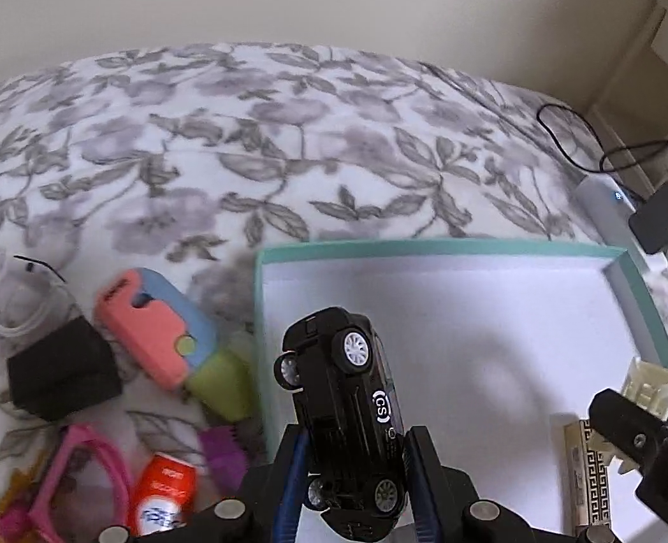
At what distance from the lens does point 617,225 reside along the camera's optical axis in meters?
0.29

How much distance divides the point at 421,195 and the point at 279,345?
154 mm

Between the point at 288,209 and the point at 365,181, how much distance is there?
6.2 cm

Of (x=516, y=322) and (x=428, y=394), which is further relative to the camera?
(x=516, y=322)

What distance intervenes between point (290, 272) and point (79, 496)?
16.4 centimetres

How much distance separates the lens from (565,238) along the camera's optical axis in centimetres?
29.1

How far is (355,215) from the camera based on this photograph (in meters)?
0.26

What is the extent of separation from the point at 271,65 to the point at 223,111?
10.0 cm

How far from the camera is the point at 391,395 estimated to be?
11.0 cm

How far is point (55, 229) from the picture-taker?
221mm

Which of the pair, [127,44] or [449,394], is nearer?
[449,394]

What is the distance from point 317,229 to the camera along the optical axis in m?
0.25

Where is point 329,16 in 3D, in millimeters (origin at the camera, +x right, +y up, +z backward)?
(-9, 301, -388)

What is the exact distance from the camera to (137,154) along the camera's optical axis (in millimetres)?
264

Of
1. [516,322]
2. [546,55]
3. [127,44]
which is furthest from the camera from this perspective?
[546,55]

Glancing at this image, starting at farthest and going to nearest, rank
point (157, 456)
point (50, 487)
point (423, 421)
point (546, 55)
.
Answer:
point (546, 55) > point (423, 421) > point (157, 456) > point (50, 487)

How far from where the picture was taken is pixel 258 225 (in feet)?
0.80

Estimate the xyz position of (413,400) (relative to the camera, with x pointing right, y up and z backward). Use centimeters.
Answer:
(4.1, -6.6, -19.1)

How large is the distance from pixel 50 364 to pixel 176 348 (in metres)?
0.06

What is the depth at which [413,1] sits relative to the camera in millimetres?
380

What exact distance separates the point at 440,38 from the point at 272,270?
1.311ft

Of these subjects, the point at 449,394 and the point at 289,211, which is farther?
the point at 289,211

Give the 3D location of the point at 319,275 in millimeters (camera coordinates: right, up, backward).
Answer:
(-8, -2, -219)
